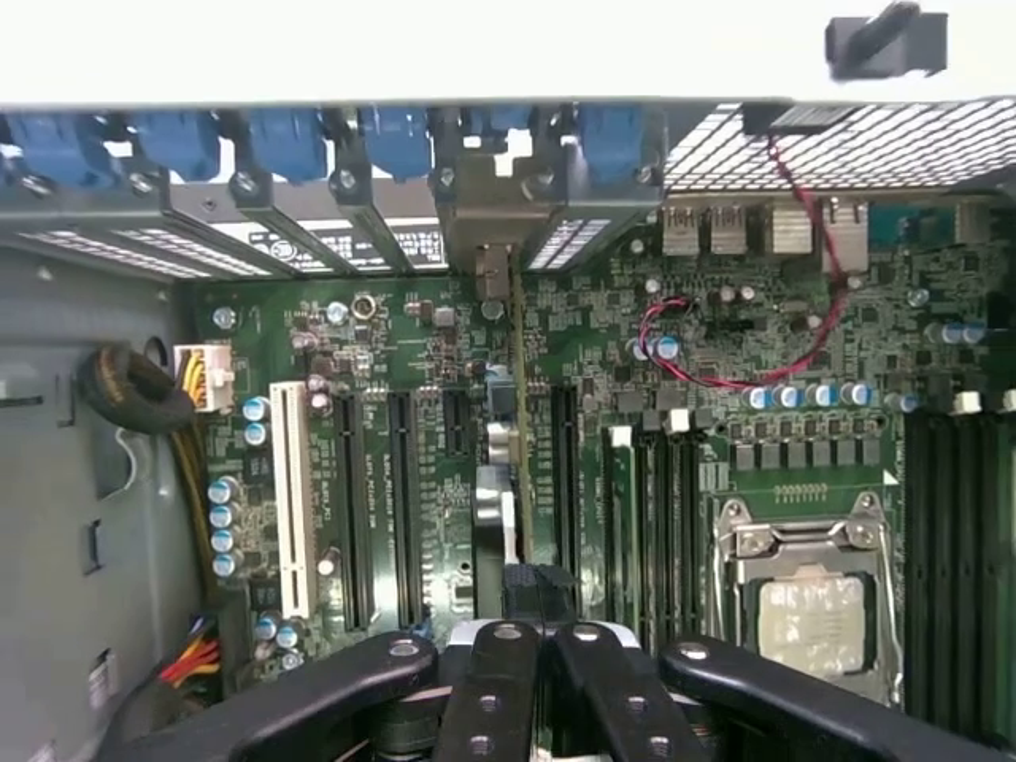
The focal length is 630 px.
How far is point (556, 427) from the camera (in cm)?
24.1
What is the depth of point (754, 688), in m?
0.091
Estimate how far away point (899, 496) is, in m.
0.253
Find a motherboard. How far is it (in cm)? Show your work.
Position in the image: (738, 515)
Edge pixels: (212, 474), (910, 453)
Size in pixels = sqrt((910 - 212)^2 + (474 - 453)^2) = 698 px
Actual size ≈ 27.6 cm
Distance = focal length * actual size / size in pixels = 630 * 27.6 / 698 = 24.9 cm
